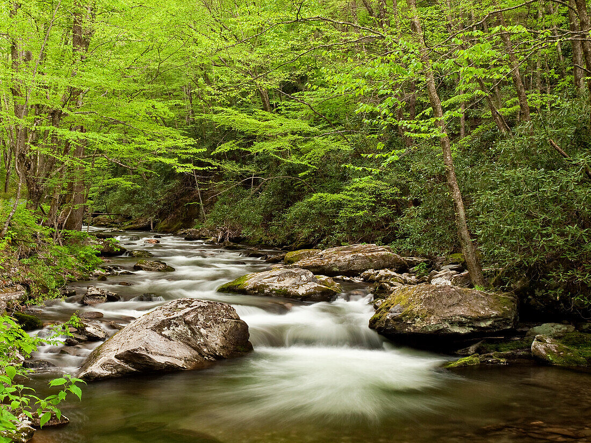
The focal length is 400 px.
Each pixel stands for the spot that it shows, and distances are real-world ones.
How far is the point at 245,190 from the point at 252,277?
11802 millimetres

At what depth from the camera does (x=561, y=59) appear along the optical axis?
14078 mm

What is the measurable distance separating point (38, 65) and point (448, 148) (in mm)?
8442

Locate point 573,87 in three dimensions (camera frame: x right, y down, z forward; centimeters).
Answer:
(834, -403, 1191)

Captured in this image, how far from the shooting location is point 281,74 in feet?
47.8

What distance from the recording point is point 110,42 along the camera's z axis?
10727 millimetres

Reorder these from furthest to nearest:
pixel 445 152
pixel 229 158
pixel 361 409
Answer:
pixel 229 158, pixel 445 152, pixel 361 409

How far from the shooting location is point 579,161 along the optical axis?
20.7 ft

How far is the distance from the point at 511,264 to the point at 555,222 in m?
1.04

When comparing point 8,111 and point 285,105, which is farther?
point 285,105

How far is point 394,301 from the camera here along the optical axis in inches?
296

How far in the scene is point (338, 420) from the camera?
4574 mm

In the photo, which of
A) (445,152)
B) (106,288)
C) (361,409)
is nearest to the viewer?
(361,409)

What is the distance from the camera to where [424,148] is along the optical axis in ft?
43.6

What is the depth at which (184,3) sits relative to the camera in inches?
780

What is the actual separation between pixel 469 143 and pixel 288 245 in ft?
27.1

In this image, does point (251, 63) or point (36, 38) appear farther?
point (251, 63)

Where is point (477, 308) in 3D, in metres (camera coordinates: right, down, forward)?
(3.03, 1.45, 6.60)

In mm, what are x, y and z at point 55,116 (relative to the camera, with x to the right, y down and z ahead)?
(-5303, -2311, 8766)

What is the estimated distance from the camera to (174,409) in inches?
187

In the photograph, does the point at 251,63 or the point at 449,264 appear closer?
the point at 449,264

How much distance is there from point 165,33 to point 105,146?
25.9 feet

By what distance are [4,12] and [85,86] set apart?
1.81 m
